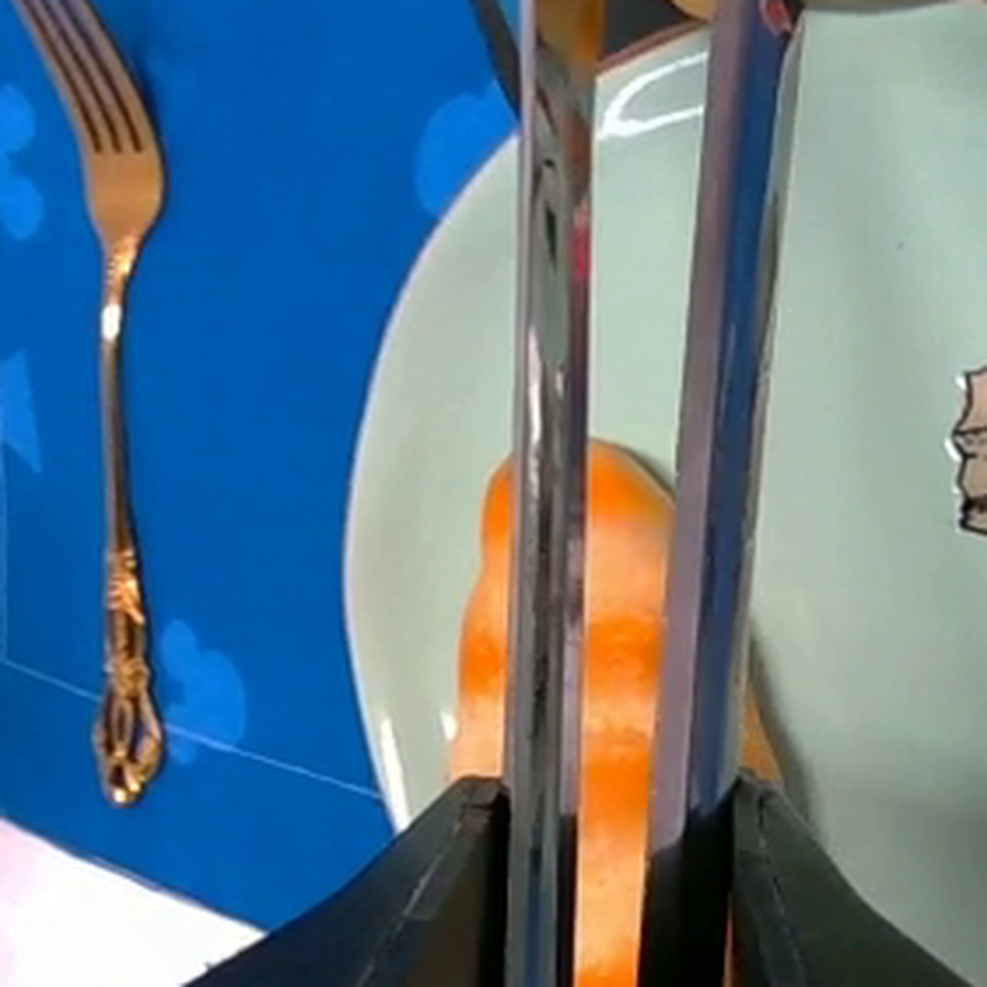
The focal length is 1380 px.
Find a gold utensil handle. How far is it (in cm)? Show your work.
Pixel: (127, 736)
Opposite edges: (129, 547), (129, 803)
Apparent size = 803 - 547 = 256 px
True size ~ 6.5 cm
Distance from the camera = focal length * true size / apparent size = 1380 * 6.5 / 256 = 35.0 cm
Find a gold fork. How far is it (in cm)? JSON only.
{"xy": [89, 71], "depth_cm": 30.8}
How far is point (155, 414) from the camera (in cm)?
32.6
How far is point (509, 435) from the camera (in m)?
0.260
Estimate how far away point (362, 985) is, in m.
0.089
